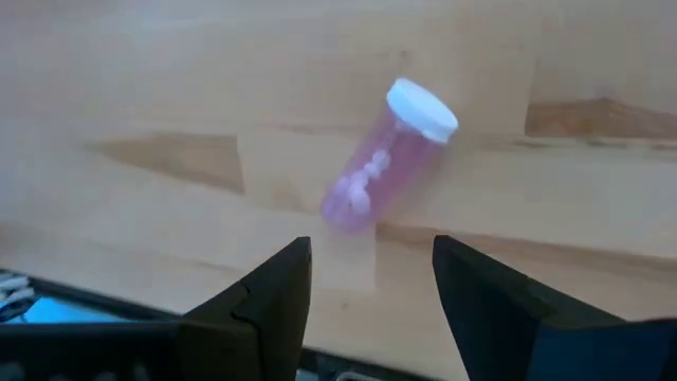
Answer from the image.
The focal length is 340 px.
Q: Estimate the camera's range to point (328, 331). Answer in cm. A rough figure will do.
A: 20cm.
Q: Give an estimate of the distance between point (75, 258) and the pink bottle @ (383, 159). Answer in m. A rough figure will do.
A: 0.27m.
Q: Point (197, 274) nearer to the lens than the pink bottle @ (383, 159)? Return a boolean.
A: False
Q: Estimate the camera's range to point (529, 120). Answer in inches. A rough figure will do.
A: 5in.
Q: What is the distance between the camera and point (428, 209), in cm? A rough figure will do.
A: 15cm.
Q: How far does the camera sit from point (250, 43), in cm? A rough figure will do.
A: 15cm.
